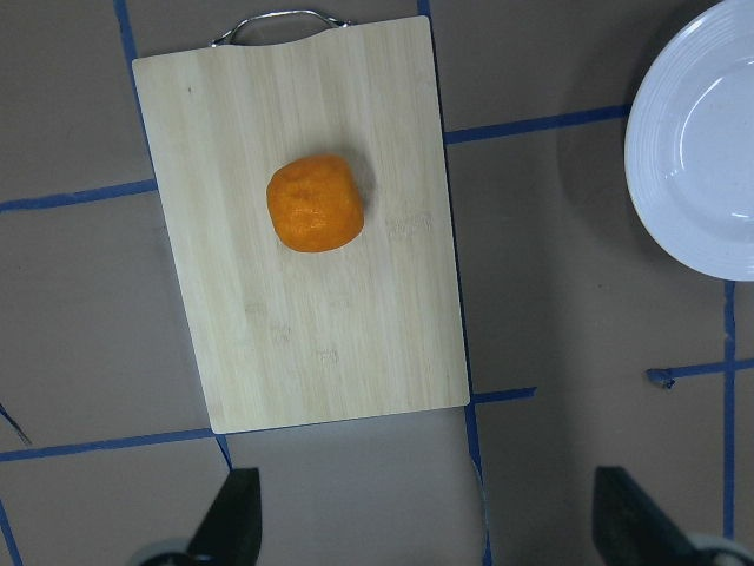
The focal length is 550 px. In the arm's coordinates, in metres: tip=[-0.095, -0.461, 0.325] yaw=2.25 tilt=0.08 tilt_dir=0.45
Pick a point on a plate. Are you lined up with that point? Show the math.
Plate: at (689, 135)
Spot straight below the gripper: (403, 282)
Offset right in the image ~ 0.234 m
Offset up in the image ~ 0.117 m
Image right, in the arm's axes = (cos(yaw), sin(yaw)) = (cos(2.25), sin(2.25)) = (-0.628, 0.778)
Image up, in the arm's axes = (-sin(yaw), cos(yaw)) = (-0.778, -0.628)
Move = offset right * image right + offset up * image up = 0.234 * (-0.628, 0.778) + 0.117 * (-0.778, -0.628) = (-0.238, 0.109) m
Goal = tip + move = (-0.095, -0.461) + (-0.238, 0.109) = (-0.333, -0.352) m
Distance to move = sqrt((-0.238)**2 + 0.109**2) = 0.262 m
Lined up (within 0.02 m)? 0.262 >= 0.02, so no
